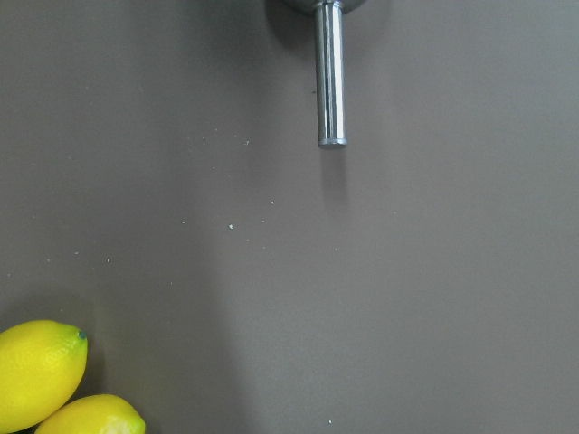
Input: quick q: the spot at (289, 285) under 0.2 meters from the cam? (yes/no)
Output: No.
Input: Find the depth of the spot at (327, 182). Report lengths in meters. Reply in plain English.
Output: From where the picture was taken, the spot at (327, 182) is about 0.322 meters away.
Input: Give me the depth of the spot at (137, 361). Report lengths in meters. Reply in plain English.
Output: Judging by eye, the spot at (137, 361) is 0.329 meters from the camera.
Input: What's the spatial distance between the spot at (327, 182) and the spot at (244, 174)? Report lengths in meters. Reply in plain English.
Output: From the spot at (327, 182) to the spot at (244, 174) it is 0.064 meters.
